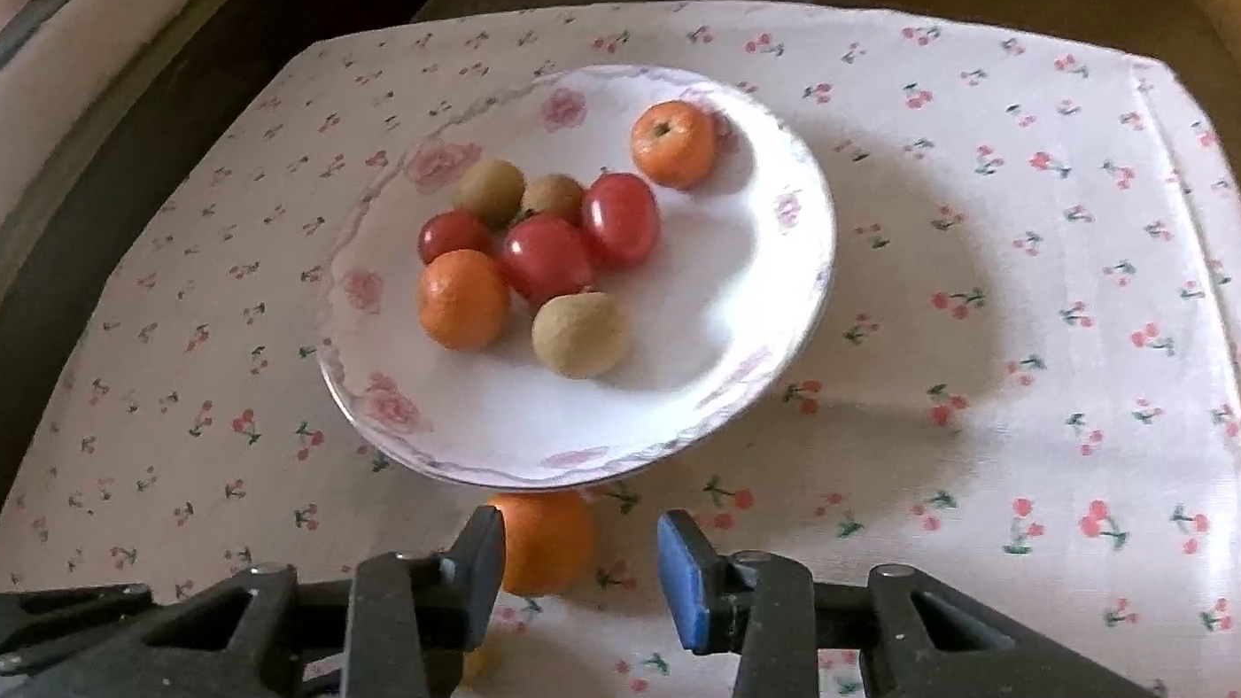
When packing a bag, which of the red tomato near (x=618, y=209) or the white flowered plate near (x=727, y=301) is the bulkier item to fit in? The white flowered plate.
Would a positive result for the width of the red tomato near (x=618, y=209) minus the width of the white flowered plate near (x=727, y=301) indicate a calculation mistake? Yes.
